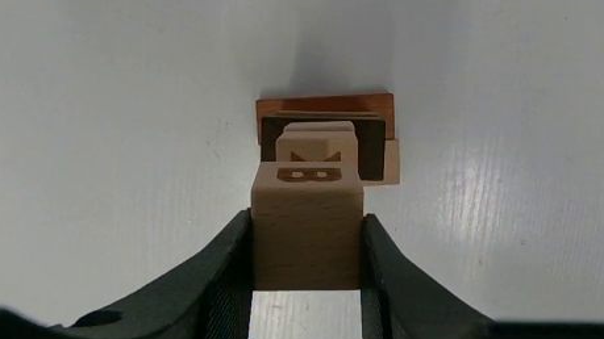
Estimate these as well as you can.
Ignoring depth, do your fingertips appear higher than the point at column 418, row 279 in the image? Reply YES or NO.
YES
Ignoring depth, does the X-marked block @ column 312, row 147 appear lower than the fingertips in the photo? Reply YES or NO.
NO
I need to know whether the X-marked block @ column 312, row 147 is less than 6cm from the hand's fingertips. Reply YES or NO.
YES
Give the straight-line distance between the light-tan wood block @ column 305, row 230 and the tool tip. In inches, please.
0.5in
